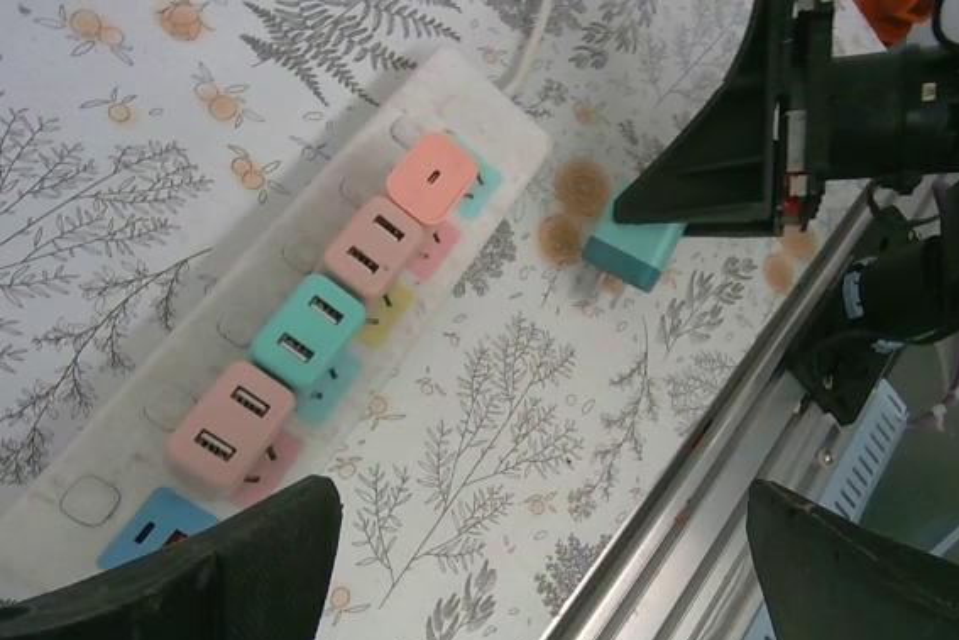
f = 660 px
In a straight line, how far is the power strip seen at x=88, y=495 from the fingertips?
It measures 7.0 in.
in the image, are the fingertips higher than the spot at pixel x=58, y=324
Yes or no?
No.
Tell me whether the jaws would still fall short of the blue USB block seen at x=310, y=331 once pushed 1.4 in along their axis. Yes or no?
Yes.
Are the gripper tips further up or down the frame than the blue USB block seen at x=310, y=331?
In the frame, the gripper tips appear further down.
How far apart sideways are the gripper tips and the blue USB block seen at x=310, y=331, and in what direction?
Around 3.2 in left.
